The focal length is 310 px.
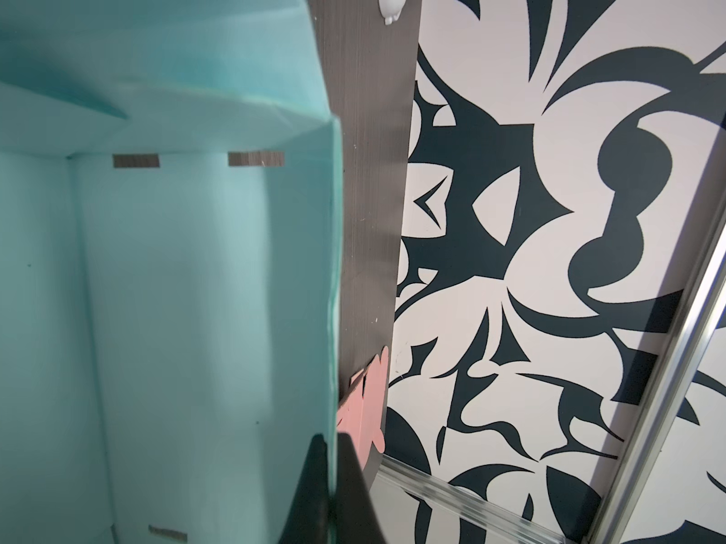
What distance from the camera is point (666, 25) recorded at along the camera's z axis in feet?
1.365

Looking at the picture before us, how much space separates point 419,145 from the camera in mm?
544

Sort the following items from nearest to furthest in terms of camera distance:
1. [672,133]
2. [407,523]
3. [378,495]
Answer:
[672,133], [407,523], [378,495]

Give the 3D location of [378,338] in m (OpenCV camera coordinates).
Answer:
(0.023, 0.107, 0.521)

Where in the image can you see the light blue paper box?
[199, 281]

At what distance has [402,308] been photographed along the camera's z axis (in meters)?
0.640

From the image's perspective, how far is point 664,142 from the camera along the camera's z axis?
44.5 centimetres

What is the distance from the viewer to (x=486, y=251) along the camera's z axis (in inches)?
21.91

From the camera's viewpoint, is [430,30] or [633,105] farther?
[430,30]

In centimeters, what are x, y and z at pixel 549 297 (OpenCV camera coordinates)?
(30.7, 4.1, 54.4)

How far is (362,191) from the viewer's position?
360mm

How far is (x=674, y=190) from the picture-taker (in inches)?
17.92

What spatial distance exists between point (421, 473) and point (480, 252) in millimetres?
515

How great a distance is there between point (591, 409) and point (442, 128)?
1.707 feet

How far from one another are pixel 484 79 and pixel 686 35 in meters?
0.216

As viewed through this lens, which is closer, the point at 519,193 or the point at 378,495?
the point at 519,193

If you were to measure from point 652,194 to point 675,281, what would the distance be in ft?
0.402

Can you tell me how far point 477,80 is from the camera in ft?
1.611
